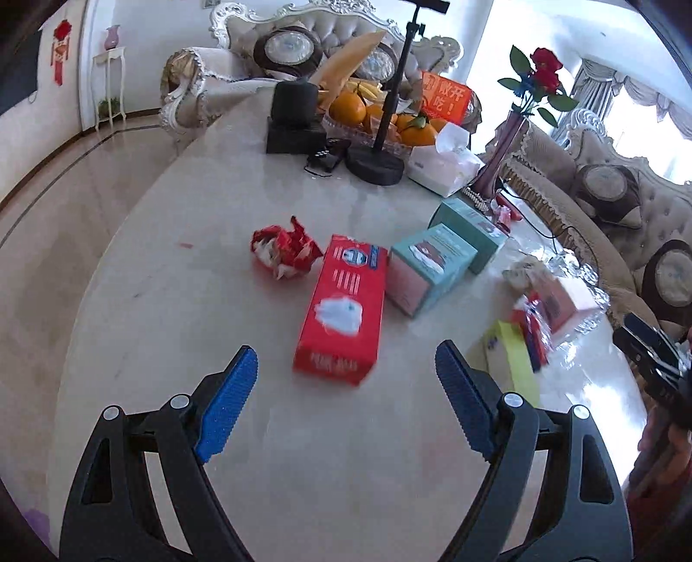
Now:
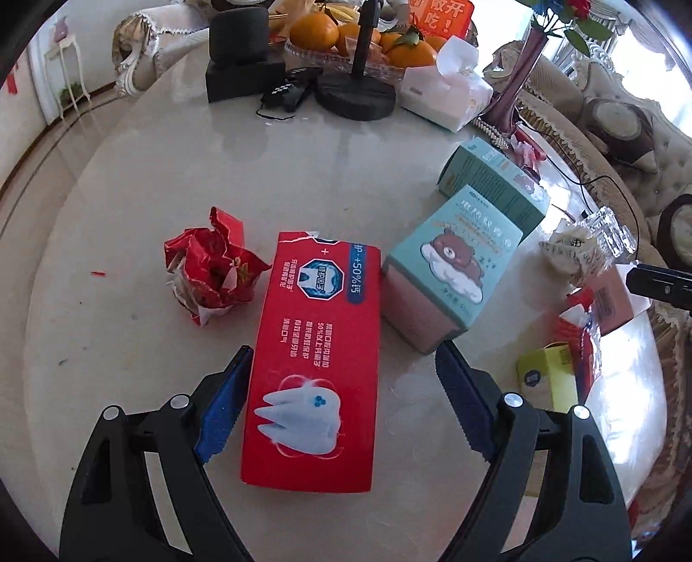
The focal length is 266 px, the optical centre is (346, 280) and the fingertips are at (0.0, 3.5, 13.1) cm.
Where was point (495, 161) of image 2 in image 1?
[466, 212]
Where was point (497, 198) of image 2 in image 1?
[464, 233]
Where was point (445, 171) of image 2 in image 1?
[432, 221]
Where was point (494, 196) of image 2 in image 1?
[462, 232]
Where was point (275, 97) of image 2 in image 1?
[317, 159]
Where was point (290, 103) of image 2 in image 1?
[329, 165]
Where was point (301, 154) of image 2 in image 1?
[336, 201]
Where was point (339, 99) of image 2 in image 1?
[363, 166]
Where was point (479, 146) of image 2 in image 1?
[457, 203]
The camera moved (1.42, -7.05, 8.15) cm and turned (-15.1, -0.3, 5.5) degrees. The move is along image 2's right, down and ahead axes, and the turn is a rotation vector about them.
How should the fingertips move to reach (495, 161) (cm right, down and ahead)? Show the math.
Same point in image 1: (466, 212)
Lens distortion: too large to triangulate
Depth by eye ≈ 16.3 cm
Right of the camera ≈ 11.3 cm
Down from the camera ≈ -9.0 cm
Offset = (right, down, depth) - fingertips = (11.3, -9.0, 16.3) - (0.0, 3.5, 13.1) = (11.3, -12.5, 3.2) cm
Between the fingers? no
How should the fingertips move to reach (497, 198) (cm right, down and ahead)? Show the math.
Same point in image 1: (464, 233)
Lens distortion: too large to triangulate
Depth by eye ≈ 16.3 cm
Right of the camera ≈ 10.9 cm
Down from the camera ≈ -5.9 cm
Offset = (right, down, depth) - fingertips = (10.9, -5.9, 16.3) - (0.0, 3.5, 13.1) = (10.9, -9.4, 3.2) cm
Between the fingers? no
